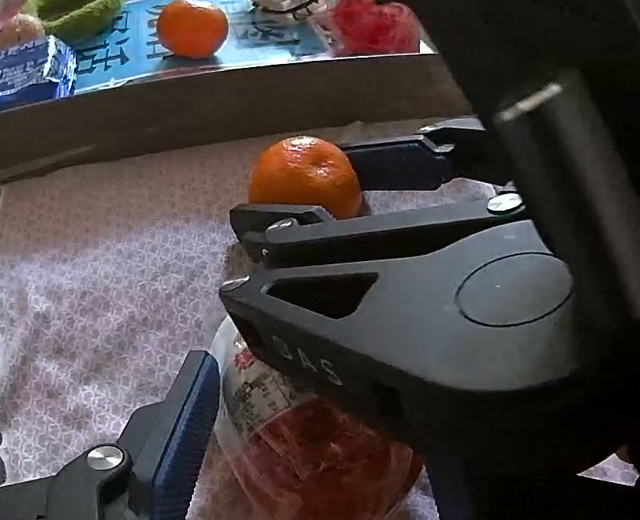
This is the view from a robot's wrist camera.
is point (87, 368) closer than 0.18 m to the camera

yes

is point (429, 136) closer than 0.064 m to the camera

no

is point (207, 75) closer than 0.4 m to the camera

yes

is point (258, 416) closer than 0.21 m to the camera

yes

is point (323, 13) closer than 0.17 m to the camera

no

is point (199, 196) closer than 0.078 m to the camera

no

Distance of point (87, 368) relative to point (323, 13)?

roughly 0.224 m

What's the 3D distance point (207, 75) to point (258, 416)?

roughly 0.139 m

